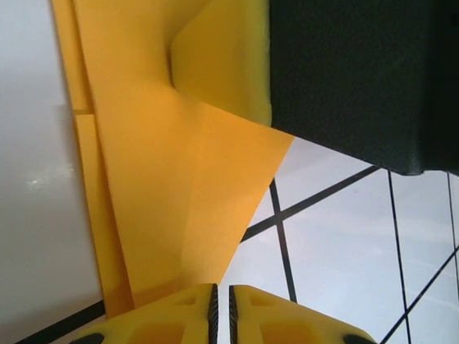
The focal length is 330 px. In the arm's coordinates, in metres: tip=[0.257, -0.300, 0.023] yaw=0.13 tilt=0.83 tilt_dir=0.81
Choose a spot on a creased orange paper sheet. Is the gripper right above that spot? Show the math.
Creased orange paper sheet: at (190, 167)
Spot straight below the gripper: (195, 287)
Error right in the image ≈ -0.002 m
Error up in the image ≈ 0.039 m
Image right, in the arm's axes = (cos(yaw), sin(yaw)) = (cos(0.13), sin(0.13)) = (0.992, 0.130)
Image up, in the arm's axes = (-sin(yaw), cos(yaw)) = (-0.130, 0.992)
Move = error right * image right + error up * image up = -0.002 * (0.992, 0.130) + 0.039 * (-0.130, 0.992) = (-0.007, 0.038) m
Target = tip + move = (0.257, -0.300) + (-0.007, 0.038) = (0.250, -0.262) m
Distance to move = sqrt((-0.007)^2 + 0.038^2) = 0.039 m
Lined up (within 0.02 m)? 0.039 >= 0.02, so no
